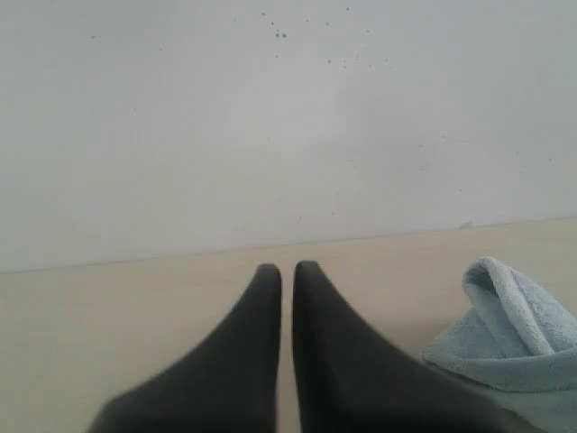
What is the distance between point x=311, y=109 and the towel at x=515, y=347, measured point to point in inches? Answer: Approx. 15.9 in
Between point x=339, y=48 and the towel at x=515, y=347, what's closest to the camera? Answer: The towel at x=515, y=347
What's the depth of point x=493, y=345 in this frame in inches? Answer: Approx. 15.4 in
